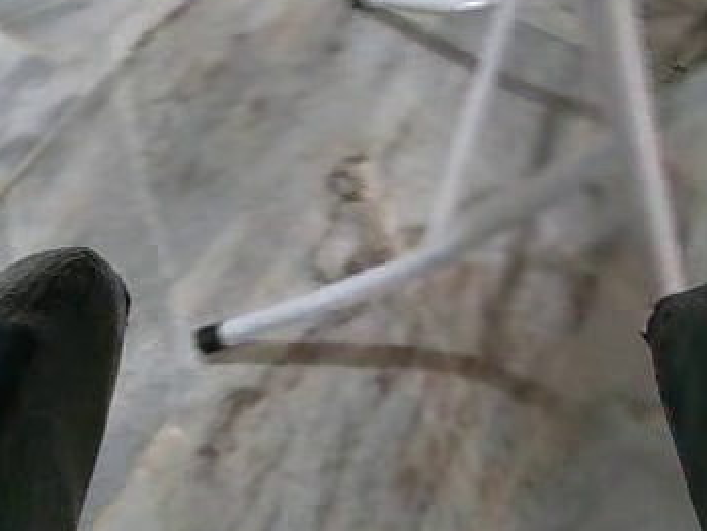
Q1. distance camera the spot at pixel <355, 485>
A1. 70.8 cm

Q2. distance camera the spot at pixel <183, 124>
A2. 86.6 cm

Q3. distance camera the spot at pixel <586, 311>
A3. 80.5 cm

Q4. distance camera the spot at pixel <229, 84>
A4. 89.2 cm

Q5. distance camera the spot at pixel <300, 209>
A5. 83.0 cm

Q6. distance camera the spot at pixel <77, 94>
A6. 87.9 cm

